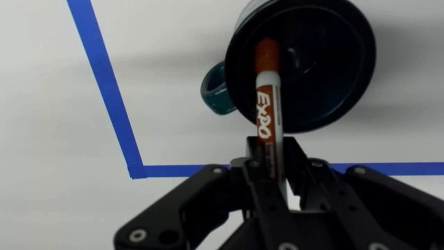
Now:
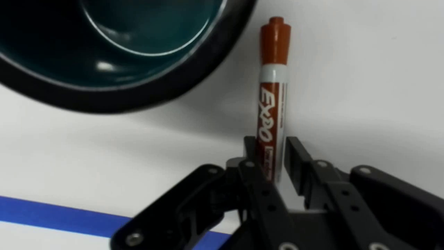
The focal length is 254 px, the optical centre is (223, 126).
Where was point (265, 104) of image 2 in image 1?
moved
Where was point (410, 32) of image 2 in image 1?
out of view
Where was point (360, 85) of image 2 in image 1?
[429, 59]
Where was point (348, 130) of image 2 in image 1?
[421, 89]
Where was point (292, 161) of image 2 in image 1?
on the gripper
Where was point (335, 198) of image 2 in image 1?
on the gripper
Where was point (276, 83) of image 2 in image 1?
moved
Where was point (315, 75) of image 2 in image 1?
[392, 62]
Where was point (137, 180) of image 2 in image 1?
hidden
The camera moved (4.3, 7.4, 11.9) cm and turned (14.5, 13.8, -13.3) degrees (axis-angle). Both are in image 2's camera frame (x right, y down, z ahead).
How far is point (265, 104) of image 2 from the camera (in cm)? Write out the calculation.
In image 1: it moved, so can't triangulate
Estimated depth ≈ 15.7 cm
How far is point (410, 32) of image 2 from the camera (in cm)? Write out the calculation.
In image 1: out of view, so can't triangulate
Estimated depth ≈ 16.9 cm
